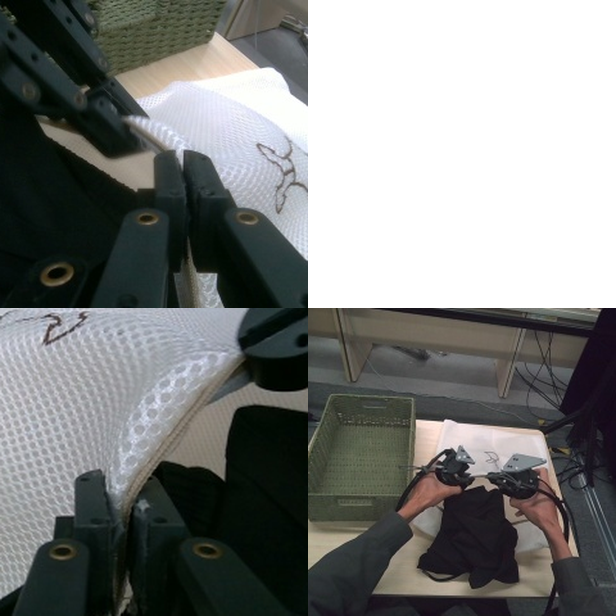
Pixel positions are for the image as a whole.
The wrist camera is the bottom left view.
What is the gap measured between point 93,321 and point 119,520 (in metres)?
0.085

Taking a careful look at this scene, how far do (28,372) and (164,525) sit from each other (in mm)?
102

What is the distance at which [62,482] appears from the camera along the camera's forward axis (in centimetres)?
13.1

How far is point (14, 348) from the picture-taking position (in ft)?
0.493

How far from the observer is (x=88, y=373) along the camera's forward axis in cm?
12.8

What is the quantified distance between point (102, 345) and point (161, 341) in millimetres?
24

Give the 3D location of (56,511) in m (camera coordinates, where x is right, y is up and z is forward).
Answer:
(-0.039, -0.020, 0.131)

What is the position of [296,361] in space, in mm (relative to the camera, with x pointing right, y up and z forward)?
(36, 26, 96)

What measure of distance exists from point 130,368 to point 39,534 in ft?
0.249

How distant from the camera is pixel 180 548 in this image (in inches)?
2.85

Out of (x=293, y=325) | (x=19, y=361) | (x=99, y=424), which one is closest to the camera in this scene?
(x=293, y=325)

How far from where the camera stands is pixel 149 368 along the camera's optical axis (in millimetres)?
109

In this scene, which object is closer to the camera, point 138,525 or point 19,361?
point 138,525

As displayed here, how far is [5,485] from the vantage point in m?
0.145

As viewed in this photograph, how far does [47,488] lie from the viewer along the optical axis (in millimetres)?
134

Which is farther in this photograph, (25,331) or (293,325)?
(25,331)

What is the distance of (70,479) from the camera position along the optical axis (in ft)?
0.423
